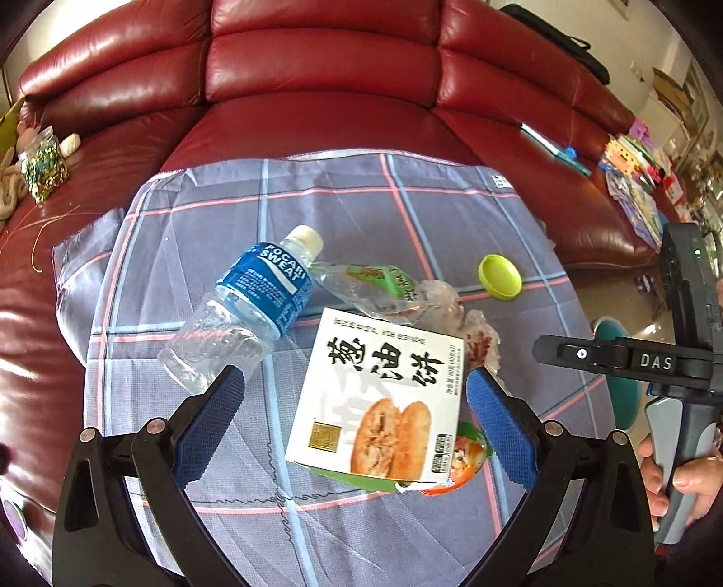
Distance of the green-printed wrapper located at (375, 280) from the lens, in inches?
7.2 inches

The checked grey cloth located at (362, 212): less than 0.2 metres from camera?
no

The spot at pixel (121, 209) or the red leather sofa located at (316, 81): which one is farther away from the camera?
the red leather sofa located at (316, 81)

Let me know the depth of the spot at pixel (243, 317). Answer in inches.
6.5 inches

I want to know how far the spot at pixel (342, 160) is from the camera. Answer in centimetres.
34.9 centimetres

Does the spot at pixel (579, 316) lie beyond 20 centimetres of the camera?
yes

